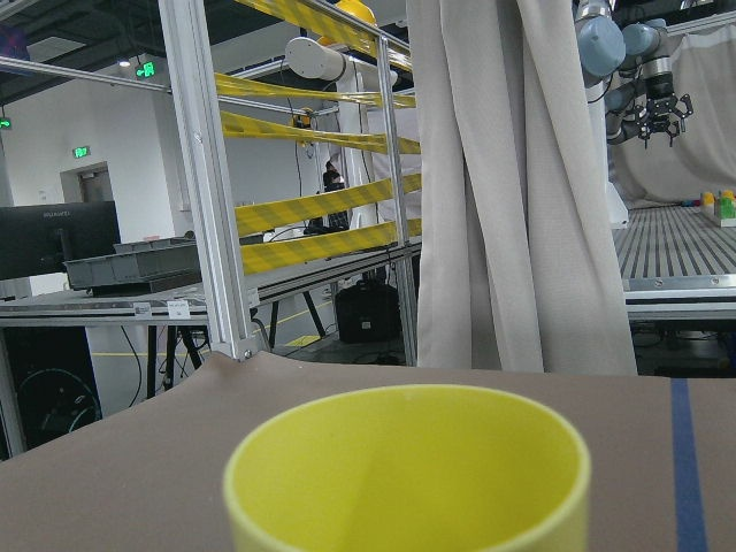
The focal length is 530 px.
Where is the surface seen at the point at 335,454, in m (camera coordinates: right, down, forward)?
(-0.009, 0.049, 0.149)

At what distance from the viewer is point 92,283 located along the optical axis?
178.5cm

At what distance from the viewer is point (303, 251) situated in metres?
1.721

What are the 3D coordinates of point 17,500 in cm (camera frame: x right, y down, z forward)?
(-20.0, 12.6, 30.3)

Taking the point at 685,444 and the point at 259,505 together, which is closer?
the point at 259,505

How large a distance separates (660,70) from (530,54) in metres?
0.836

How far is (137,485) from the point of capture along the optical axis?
0.997 feet

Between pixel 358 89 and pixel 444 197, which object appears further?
pixel 358 89

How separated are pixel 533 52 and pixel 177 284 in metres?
1.287

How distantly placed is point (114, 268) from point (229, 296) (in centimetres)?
135.4

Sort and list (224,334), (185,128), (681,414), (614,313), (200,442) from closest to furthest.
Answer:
(681,414), (200,442), (185,128), (224,334), (614,313)

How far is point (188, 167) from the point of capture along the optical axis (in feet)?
1.645

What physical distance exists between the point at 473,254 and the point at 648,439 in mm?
703

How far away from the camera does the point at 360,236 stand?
203.9 centimetres

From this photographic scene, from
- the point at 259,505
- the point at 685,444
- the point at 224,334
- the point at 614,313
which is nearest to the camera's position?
the point at 259,505

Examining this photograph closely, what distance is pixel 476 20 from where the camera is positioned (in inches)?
34.31

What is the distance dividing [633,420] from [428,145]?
2.393 feet

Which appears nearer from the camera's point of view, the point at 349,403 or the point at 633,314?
the point at 349,403

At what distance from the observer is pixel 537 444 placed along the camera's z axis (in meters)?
0.129

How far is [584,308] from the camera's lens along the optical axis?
875mm

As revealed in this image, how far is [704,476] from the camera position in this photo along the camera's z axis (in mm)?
244

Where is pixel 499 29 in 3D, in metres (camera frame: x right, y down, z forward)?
(0.215, -0.410, 0.877)

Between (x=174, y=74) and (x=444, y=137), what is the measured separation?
0.550 metres
